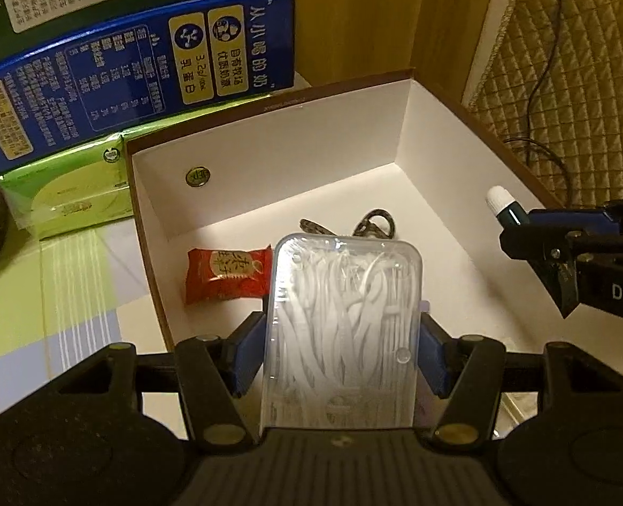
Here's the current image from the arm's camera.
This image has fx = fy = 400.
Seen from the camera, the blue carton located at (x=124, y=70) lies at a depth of 24.6 cm.
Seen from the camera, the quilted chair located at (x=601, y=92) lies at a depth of 46.6 cm.
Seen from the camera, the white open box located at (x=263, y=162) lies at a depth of 32.0 cm.
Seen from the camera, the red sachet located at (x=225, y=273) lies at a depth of 29.3 cm.
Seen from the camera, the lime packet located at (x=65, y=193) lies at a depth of 29.9 cm.
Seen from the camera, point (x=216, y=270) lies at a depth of 29.3 cm.
